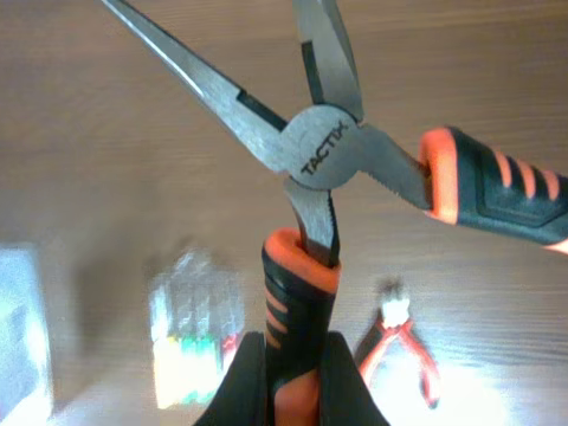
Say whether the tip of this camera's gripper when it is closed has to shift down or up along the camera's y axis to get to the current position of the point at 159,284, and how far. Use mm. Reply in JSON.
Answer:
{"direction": "down", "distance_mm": 27}

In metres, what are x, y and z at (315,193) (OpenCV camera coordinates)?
(0.006, -0.004, 0.079)

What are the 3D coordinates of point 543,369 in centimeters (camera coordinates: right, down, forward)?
(21.6, 13.0, 31.3)

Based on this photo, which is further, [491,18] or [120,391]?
[120,391]

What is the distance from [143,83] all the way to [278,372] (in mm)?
293

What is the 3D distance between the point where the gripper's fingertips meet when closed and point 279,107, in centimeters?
24.2

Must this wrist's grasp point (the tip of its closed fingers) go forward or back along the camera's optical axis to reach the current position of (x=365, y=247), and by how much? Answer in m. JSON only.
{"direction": "forward", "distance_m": 0.218}

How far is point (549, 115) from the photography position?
0.951ft

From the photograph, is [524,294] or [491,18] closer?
[491,18]

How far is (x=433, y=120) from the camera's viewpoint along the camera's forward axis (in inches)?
11.70

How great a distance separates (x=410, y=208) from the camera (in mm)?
305

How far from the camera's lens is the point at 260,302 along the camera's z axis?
0.325 metres

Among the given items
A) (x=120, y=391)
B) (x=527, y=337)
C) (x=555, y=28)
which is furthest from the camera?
(x=120, y=391)

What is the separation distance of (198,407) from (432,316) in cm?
22.0

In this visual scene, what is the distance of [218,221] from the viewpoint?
320 millimetres

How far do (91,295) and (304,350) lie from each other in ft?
1.029

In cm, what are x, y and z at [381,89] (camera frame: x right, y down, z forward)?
(7.6, -9.6, 29.7)

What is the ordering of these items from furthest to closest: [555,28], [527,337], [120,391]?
[120,391] > [527,337] > [555,28]

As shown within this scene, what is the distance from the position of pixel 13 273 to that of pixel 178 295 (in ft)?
0.430

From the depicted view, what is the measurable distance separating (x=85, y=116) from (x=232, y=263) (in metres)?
0.173

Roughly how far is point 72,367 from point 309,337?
0.352 m

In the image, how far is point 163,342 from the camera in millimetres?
337

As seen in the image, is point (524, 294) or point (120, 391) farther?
point (120, 391)

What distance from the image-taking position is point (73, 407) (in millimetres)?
353

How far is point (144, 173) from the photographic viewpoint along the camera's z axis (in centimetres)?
32.1

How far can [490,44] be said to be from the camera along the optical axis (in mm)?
287

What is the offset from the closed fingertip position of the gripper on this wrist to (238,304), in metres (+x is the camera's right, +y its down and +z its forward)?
(-0.040, 0.043, 0.232)
